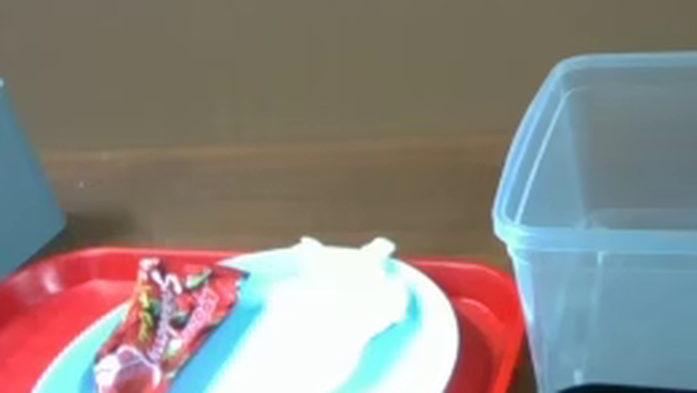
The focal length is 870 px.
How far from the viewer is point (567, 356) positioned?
1.044 ft

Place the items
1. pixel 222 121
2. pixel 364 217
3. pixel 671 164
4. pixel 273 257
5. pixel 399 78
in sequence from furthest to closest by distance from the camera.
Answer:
1. pixel 222 121
2. pixel 399 78
3. pixel 364 217
4. pixel 273 257
5. pixel 671 164

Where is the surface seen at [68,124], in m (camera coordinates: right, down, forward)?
(-0.211, -0.057, 0.733)

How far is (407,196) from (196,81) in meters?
0.213

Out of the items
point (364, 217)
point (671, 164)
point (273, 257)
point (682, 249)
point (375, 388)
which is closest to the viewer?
point (682, 249)

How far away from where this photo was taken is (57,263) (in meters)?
0.531

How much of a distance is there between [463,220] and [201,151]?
0.247m

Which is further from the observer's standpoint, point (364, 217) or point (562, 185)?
point (364, 217)

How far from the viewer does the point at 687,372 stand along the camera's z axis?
300mm

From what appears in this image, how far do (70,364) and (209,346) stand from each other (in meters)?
0.059

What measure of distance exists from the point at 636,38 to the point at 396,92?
17.8 cm

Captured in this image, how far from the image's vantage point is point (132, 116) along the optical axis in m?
0.713

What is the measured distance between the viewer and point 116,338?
434 millimetres

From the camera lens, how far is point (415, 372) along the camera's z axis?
1.261 ft

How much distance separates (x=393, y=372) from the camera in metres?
0.393

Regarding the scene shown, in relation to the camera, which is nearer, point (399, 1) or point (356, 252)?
point (356, 252)

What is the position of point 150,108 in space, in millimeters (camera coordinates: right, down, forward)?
(-145, -68, 704)

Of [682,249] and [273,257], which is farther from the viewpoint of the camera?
[273,257]

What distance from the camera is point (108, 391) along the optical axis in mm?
410

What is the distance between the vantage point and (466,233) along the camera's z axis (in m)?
0.498

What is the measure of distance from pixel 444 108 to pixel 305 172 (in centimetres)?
10.9

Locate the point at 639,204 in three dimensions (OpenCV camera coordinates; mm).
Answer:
(157, 5, 451)

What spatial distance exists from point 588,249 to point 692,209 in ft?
0.617
